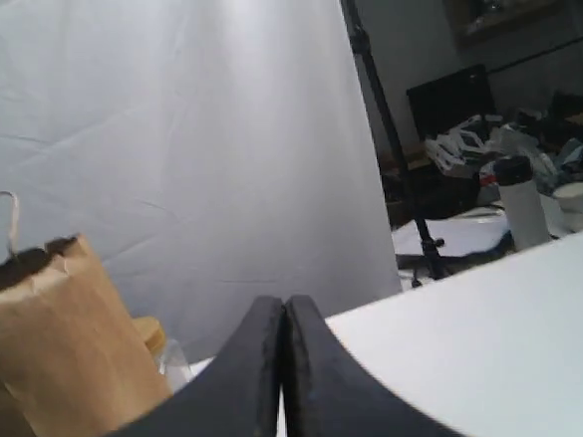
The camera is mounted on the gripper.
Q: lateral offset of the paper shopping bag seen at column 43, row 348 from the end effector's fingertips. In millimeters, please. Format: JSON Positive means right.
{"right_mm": -121}
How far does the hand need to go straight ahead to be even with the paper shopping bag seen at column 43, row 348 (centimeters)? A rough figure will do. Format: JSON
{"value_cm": 12}
